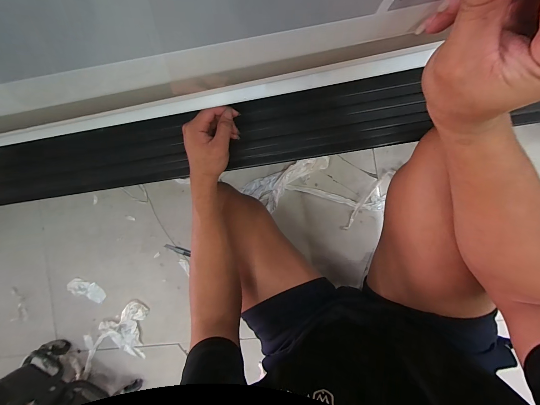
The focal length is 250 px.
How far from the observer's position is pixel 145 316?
91.1cm

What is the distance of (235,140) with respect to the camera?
1.462ft

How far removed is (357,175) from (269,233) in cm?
41.1

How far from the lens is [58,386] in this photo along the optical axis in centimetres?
79.3

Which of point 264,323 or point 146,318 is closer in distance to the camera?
point 264,323

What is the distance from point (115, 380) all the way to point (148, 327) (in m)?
0.238

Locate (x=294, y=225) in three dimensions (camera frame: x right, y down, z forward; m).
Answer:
(0.081, 0.074, 0.823)

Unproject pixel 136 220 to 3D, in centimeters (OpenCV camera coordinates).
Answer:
(-48.7, 6.7, 92.3)

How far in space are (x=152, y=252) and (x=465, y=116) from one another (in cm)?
93.7

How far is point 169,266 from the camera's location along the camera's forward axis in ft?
2.997

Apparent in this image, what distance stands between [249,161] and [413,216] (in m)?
0.278

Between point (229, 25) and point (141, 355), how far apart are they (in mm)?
1064

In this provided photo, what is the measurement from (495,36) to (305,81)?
228mm

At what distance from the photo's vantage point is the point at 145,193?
902mm

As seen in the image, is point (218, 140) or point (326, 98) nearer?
point (218, 140)

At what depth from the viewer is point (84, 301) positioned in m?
0.941

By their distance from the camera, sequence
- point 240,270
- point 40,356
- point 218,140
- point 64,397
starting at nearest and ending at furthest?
point 218,140 → point 240,270 → point 64,397 → point 40,356

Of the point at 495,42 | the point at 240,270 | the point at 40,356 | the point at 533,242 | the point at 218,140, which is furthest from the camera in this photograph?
the point at 40,356

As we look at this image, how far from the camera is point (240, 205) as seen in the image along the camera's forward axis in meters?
0.549

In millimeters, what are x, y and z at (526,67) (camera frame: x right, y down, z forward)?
(138, -73, 136)

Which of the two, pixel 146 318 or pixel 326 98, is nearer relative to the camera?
pixel 326 98

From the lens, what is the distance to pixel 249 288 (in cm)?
49.1

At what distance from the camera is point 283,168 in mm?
818
